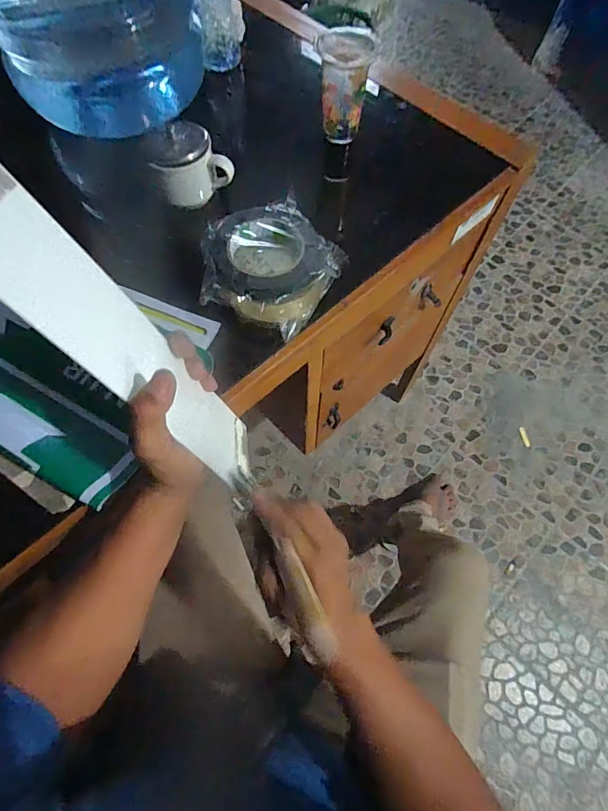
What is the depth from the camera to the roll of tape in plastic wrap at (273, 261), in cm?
45.1
